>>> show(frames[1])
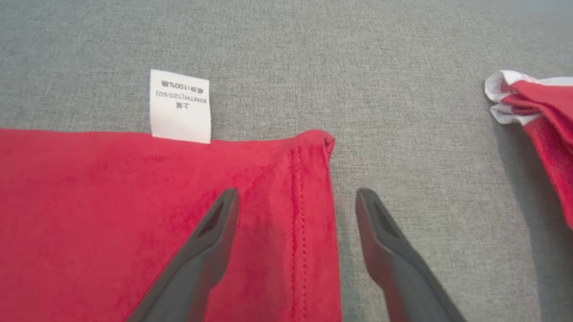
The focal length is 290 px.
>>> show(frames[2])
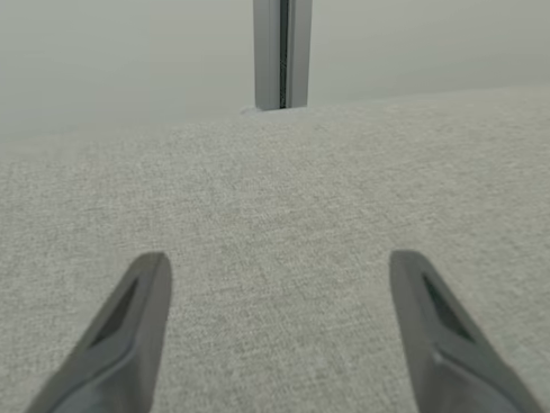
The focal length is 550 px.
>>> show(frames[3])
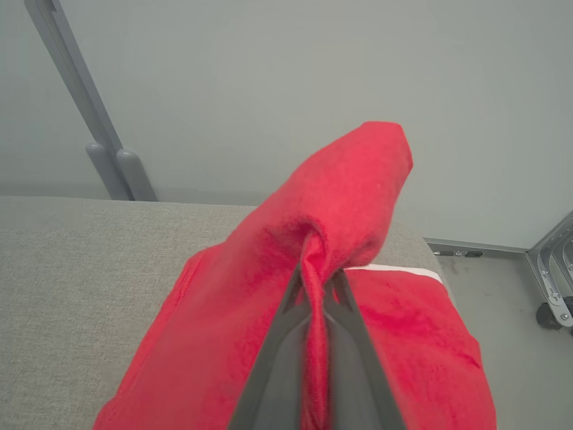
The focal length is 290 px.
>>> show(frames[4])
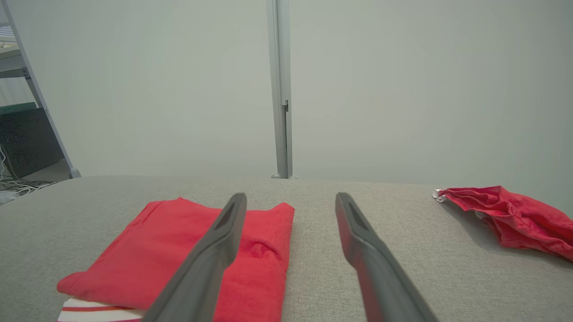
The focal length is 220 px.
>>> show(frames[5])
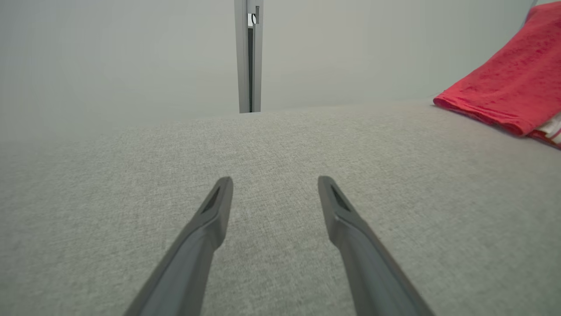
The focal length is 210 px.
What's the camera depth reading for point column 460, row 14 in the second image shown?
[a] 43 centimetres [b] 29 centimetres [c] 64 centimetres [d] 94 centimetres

c

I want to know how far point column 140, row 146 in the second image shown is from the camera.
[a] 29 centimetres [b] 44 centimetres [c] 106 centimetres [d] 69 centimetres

a

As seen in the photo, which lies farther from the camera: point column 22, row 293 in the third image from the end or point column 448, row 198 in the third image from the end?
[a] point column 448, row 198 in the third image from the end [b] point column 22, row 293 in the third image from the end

a

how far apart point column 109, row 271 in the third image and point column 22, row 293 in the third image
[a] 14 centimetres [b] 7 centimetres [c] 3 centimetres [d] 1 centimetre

b

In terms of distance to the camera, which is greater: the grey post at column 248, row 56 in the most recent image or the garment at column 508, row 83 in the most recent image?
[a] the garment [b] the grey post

b

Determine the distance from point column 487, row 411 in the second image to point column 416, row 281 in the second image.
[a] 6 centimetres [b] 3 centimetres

b

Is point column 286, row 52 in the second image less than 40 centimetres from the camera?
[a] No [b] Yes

a

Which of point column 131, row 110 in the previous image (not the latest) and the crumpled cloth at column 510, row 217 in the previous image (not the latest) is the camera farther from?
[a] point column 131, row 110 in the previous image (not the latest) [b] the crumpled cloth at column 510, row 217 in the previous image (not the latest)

a

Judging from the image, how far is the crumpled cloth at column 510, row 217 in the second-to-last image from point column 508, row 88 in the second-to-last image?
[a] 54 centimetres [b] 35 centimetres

a

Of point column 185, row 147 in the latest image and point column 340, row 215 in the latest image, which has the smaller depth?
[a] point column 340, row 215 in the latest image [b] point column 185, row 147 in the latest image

a

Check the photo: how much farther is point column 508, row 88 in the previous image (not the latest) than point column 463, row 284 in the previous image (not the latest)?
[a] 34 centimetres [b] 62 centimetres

a

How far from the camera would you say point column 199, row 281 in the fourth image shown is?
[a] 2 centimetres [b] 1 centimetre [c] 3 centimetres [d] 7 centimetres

d

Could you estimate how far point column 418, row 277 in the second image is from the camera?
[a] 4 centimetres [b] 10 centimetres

b

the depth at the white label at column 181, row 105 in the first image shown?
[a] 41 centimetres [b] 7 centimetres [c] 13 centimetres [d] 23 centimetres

c

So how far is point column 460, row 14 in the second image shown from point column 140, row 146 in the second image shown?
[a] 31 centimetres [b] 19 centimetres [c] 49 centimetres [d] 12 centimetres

c

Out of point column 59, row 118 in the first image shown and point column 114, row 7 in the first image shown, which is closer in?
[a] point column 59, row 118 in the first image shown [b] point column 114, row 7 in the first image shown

a

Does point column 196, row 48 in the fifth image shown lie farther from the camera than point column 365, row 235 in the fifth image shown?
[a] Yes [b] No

a

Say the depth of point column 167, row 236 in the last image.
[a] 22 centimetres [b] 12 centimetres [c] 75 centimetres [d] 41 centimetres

b

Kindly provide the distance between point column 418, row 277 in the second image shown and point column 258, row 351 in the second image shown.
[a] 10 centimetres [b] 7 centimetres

b

